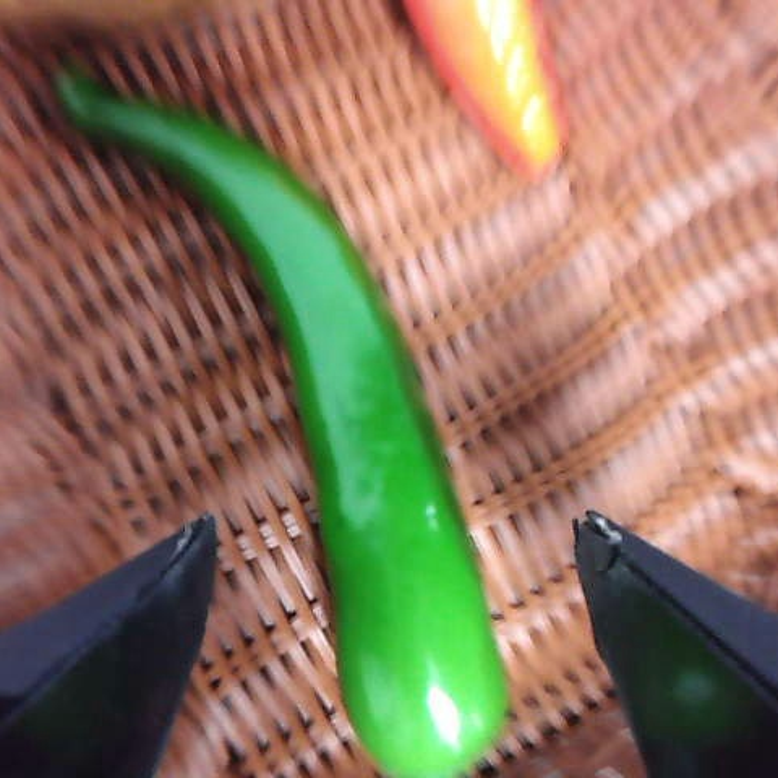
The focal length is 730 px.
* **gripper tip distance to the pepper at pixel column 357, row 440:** 0.02 meters
